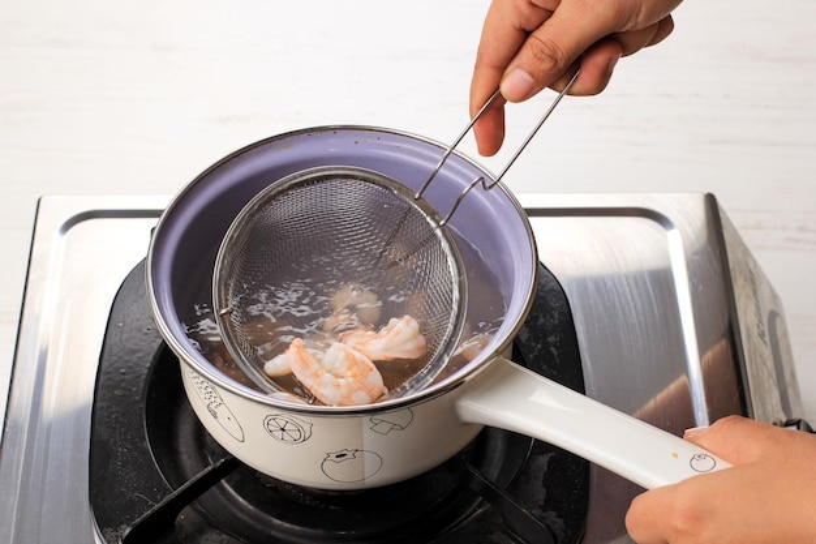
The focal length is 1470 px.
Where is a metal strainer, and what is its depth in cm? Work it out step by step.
Position in the image: (336, 258)
Edge pixels: (214, 303), (576, 76)
Size in pixels = √((576 − 214)² + (303 − 76)²) = 427 px
Real size ≈ 19.5 cm
Depth = focal length × real size / size in pixels = 1470 × 19.5 / 427 = 67.1 cm
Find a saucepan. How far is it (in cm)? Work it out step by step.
Position in the image: (409, 415)
Edge pixels: (155, 231), (726, 466)
Size in pixels = √((726 − 155)² + (466 − 231)²) = 617 px
Real size ≈ 25.4 cm
Depth = focal length × real size / size in pixels = 1470 × 25.4 / 617 = 60.5 cm
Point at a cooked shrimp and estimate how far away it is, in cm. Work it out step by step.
Position in the image: (336, 375)
Edge pixels: (287, 356), (386, 392)
Size in pixels = √((386 − 287)² + (392 − 356)²) = 105 px
Real size ≈ 4.5 cm
Depth = focal length × real size / size in pixels = 1470 × 4.5 / 105 = 63.0 cm
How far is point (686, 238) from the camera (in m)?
0.77
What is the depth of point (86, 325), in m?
0.71
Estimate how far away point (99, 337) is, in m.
0.71
